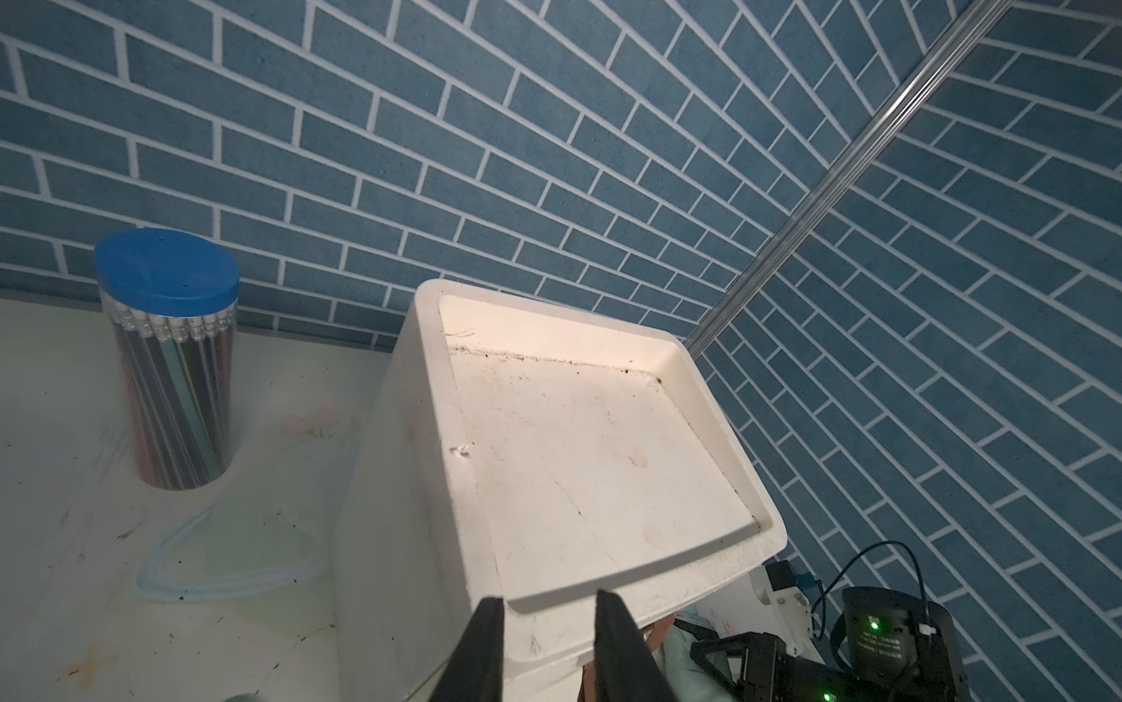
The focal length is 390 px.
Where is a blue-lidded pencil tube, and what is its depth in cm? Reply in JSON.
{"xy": [165, 274], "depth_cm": 24.5}
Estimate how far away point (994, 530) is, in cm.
50.6
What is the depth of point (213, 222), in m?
0.419
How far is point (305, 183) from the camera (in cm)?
42.4
